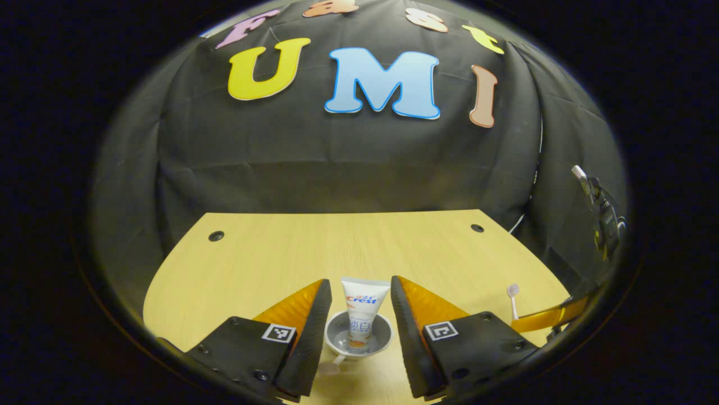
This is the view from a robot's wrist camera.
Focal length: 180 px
- Report the depth value at the surface at [318, 268]. [centimeters] Leave out the unit.
= 39.9
- which is deeper the surface at [376, 217] or the surface at [398, 269]
= surface at [376, 217]
- whats closer to the camera the surface at [421, 231] or the surface at [378, 258]
= surface at [378, 258]
- What depth does the camera see the surface at [469, 177] at (centimeters)? Leave out the unit.
= 65.8
